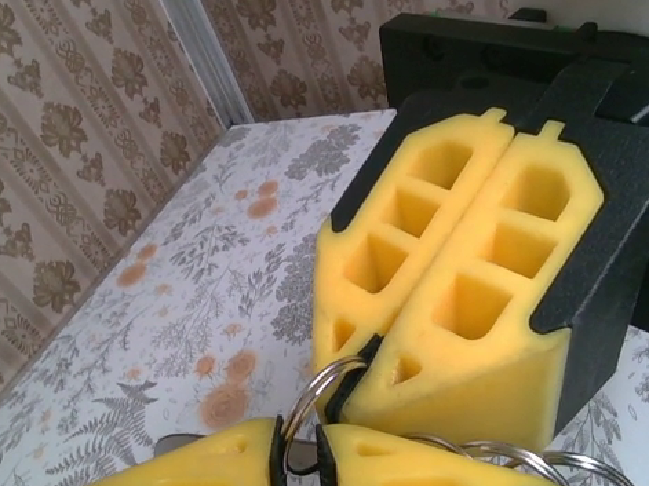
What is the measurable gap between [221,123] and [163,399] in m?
0.566

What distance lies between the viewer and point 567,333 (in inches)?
3.21

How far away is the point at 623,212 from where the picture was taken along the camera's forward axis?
0.086 m

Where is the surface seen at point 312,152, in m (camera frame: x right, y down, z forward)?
(-0.018, -0.125, 0.738)

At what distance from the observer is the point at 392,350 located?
9.0cm

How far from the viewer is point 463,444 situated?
0.096 m

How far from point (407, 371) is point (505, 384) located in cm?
1.6

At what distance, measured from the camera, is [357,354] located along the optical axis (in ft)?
0.305

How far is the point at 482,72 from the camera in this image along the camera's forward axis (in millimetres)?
119

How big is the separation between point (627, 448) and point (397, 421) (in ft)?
1.048

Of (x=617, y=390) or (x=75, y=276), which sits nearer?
(x=617, y=390)

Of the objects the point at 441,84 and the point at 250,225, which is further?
the point at 250,225

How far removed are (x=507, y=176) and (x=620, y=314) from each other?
0.111 ft

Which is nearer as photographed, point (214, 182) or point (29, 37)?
point (29, 37)

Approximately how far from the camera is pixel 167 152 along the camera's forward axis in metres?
0.820

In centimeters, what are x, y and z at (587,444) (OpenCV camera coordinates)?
(16.8, 12.9, 34.6)

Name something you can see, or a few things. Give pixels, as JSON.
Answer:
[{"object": "thin silvery wire keyring", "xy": [324, 386]}]

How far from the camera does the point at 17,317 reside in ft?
2.001
